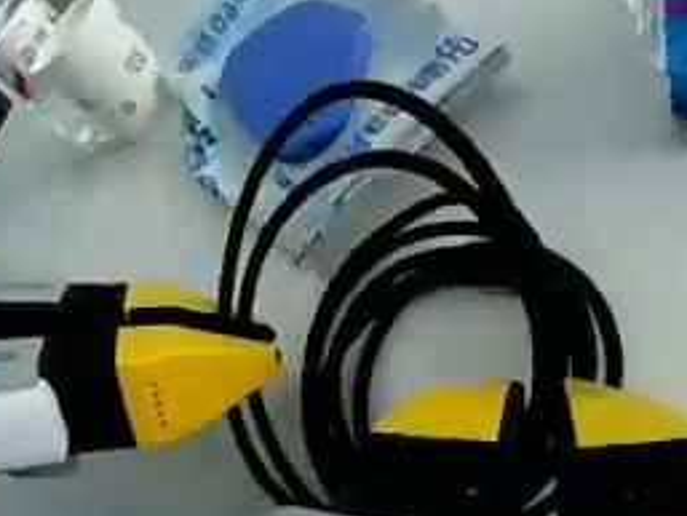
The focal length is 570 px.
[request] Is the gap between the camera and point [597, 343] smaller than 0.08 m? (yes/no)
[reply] No.
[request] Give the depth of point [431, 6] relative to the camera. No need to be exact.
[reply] About 0.21 m.
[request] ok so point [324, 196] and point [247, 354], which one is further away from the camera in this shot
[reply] Point [324, 196].
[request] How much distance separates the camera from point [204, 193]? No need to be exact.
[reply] About 0.28 m.
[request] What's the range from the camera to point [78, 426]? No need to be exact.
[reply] About 0.14 m.
